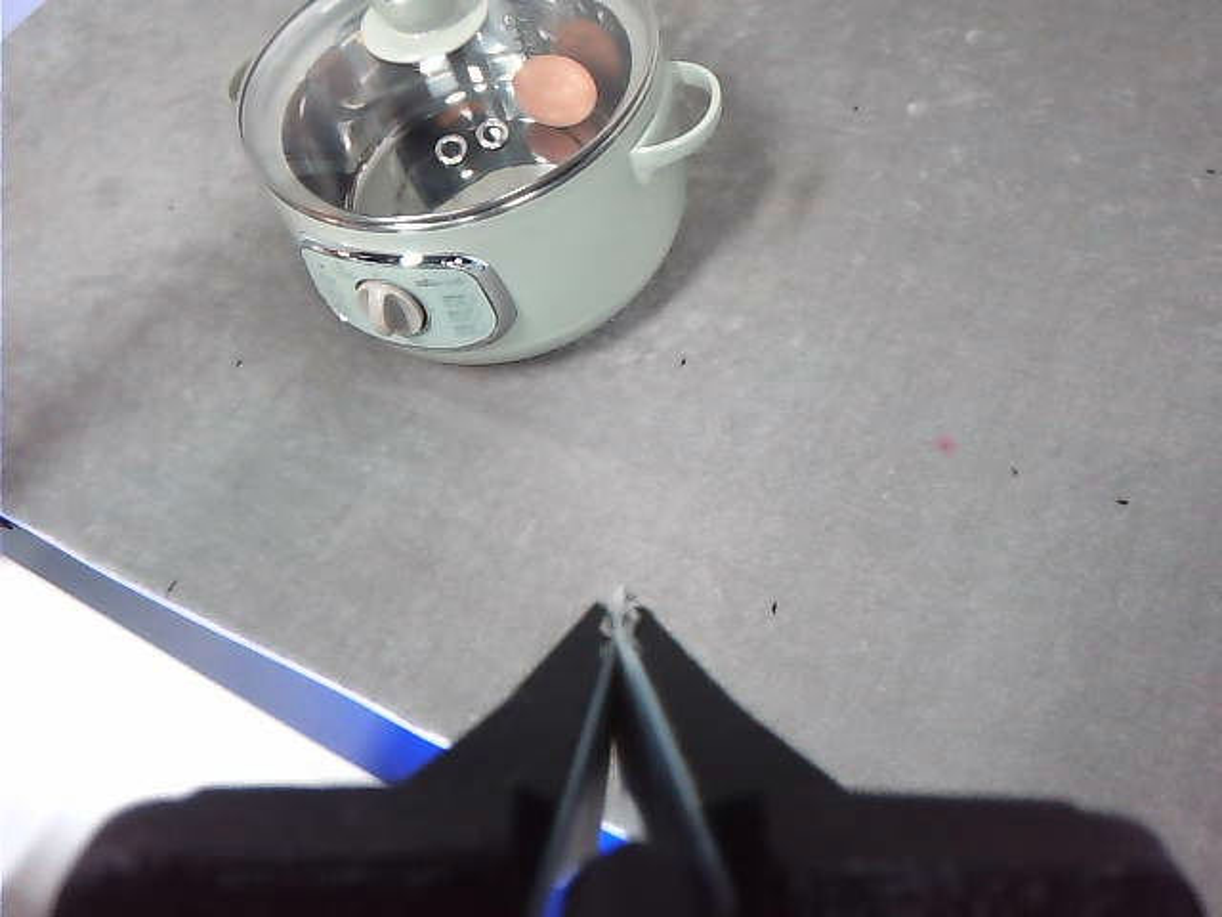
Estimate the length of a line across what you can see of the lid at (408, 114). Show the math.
Actual size ≈ 22.0 cm
Edges: (239, 114), (629, 114)
Apparent size = 629 - 239 = 390 px
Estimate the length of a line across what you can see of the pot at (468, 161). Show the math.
Actual size ≈ 23.1 cm
Edges: (264, 182), (686, 182)
Apparent size = 686 - 264 = 422 px
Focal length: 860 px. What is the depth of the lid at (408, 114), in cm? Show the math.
Distance = focal length * actual size / apparent size = 860 * 22.0 / 390 = 48.5 cm
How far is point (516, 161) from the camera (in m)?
0.58
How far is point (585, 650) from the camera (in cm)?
11.1
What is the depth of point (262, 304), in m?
0.59
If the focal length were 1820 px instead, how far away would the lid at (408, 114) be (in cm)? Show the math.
Distance = focal length * actual size / apparent size = 1820 * 22.0 / 390 = 102.7 cm
